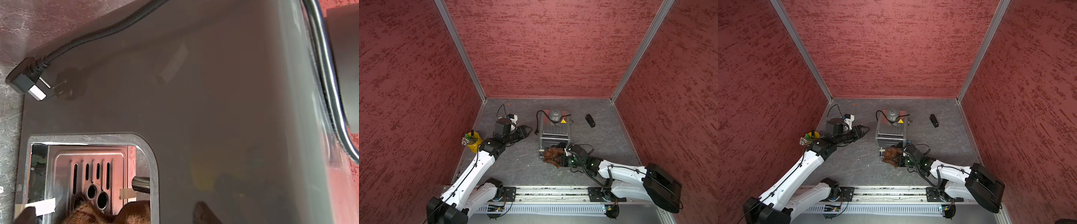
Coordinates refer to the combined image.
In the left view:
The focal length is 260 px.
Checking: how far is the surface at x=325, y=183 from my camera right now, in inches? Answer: ~5.3 inches
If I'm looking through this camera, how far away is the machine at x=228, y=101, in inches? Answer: ~5.6 inches
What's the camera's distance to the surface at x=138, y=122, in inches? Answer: ~6.6 inches
